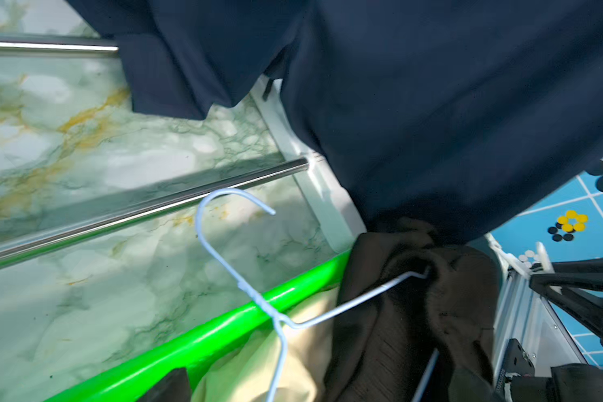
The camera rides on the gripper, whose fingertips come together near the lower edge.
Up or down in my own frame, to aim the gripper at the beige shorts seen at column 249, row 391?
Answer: down
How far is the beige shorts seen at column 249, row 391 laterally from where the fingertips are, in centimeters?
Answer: 4.3 centimeters to the left
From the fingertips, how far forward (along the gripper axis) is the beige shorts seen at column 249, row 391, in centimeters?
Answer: 5.4 centimeters
